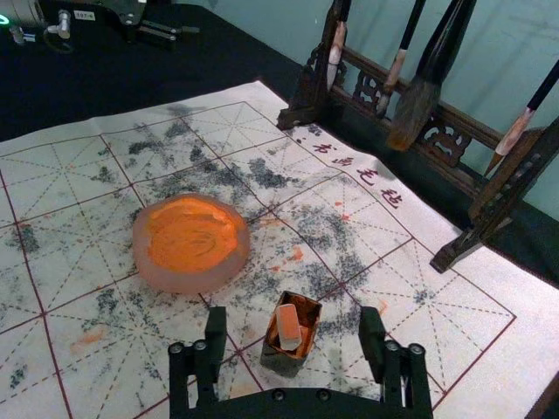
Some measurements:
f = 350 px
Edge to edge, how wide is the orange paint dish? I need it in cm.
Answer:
9.2 cm
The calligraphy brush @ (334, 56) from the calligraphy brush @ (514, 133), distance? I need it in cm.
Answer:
20.2 cm
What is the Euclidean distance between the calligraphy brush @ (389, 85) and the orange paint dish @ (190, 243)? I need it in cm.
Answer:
23.5 cm
